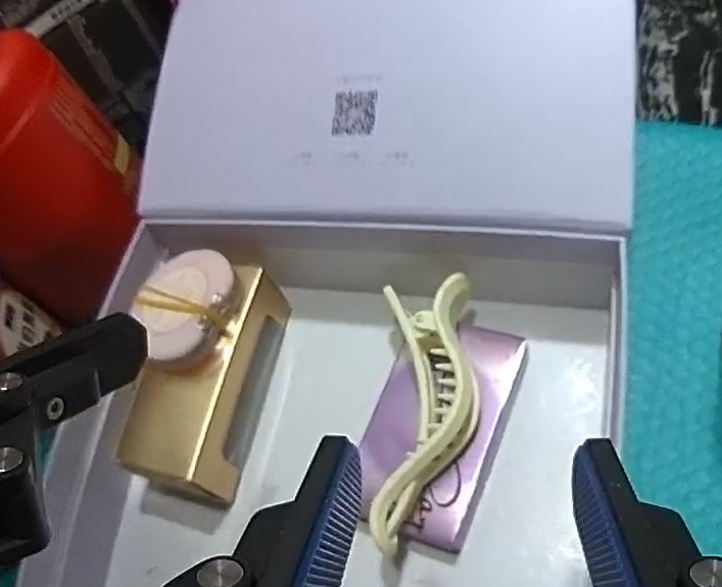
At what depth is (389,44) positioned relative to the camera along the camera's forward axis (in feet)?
0.804

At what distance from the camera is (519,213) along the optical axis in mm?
223

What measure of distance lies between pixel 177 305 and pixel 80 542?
11.8cm

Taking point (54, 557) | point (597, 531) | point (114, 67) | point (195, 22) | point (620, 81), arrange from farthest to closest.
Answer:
1. point (114, 67)
2. point (195, 22)
3. point (54, 557)
4. point (620, 81)
5. point (597, 531)

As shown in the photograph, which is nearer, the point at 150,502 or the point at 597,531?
the point at 597,531

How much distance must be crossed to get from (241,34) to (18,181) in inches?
4.87

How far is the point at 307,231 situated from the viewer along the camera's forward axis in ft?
0.855

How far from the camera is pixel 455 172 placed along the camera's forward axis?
0.232 m

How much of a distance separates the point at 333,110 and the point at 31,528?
20.0 cm

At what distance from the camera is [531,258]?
0.777 feet

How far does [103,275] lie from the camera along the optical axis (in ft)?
1.033

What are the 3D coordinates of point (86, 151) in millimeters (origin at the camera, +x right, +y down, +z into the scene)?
(-136, -67, 282)

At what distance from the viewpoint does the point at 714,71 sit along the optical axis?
1.033 feet

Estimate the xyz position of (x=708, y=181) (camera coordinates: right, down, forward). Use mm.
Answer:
(163, -54, 262)

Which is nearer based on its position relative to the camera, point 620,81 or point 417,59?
point 620,81

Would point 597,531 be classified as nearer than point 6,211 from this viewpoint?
Yes

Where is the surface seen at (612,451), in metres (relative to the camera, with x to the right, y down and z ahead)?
(0.045, 0.029, 0.106)

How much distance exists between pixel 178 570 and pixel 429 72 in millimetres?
238

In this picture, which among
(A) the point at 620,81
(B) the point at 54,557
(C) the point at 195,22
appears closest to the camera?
(A) the point at 620,81

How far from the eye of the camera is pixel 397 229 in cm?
24.3

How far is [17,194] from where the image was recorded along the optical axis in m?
0.261

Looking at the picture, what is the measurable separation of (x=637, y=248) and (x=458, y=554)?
0.513 feet

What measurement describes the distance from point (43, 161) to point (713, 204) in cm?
31.4
